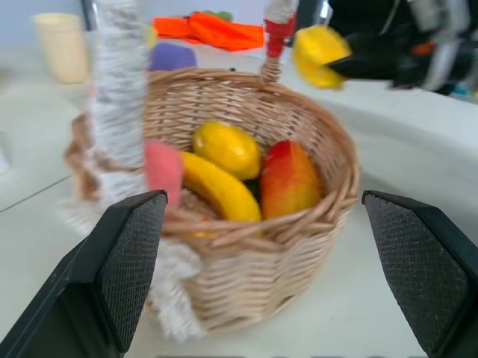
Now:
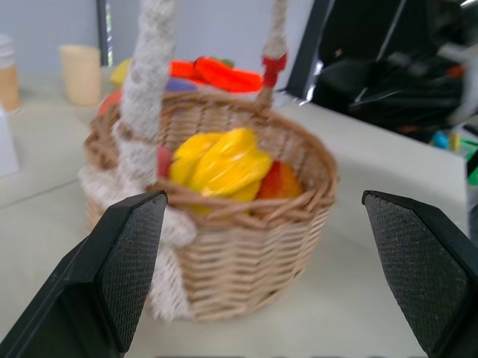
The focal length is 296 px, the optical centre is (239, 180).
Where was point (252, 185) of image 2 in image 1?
moved
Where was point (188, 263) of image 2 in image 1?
[196, 287]
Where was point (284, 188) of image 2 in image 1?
[296, 176]
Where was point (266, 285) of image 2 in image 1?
[282, 293]
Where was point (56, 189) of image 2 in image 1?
[50, 188]
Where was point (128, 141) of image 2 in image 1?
[107, 171]
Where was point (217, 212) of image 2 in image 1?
[224, 239]
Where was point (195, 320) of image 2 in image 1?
[208, 334]
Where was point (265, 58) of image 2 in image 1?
[268, 23]
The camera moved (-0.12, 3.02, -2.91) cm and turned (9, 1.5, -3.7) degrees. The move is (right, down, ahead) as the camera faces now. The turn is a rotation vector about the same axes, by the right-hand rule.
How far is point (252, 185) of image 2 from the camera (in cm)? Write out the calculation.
In image 1: it moved, so can't triangulate
Depth ≈ 23.8 cm
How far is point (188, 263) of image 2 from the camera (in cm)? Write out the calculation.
In image 1: (196, 287)
Lens distortion: small
Corrected for the turn = (196, 287) rotated by (-9, -1.5, 3.7) degrees = (176, 340)
Parallax in y = 340 − 263 = 77 px
Pixels from centre = 340 − 180 = 160 px
Depth = (focal length × move down − pixels from centre × move ahead) ÷ parallax = (296 × 3.02 − 160 × (-2.91)) ÷ 77 = (893.92 − (-465.6)) ÷ 77 = 1359.52 ÷ 77 = 17.7 cm
